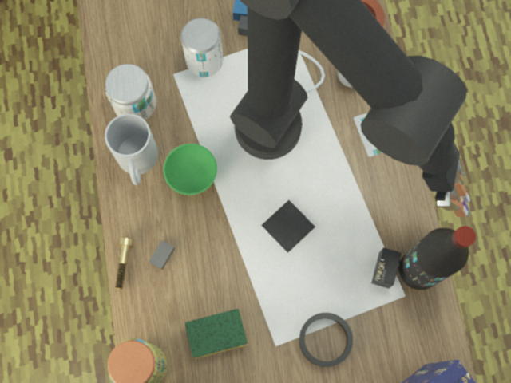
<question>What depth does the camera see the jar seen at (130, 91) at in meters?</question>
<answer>1.30 m</answer>
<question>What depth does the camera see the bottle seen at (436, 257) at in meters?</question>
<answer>1.10 m</answer>
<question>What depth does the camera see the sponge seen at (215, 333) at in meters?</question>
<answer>1.23 m</answer>
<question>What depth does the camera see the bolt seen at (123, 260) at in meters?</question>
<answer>1.29 m</answer>
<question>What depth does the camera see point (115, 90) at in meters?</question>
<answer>1.30 m</answer>
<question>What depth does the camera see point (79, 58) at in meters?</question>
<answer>2.35 m</answer>
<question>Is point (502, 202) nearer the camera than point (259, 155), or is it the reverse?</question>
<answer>Point (259, 155)</answer>
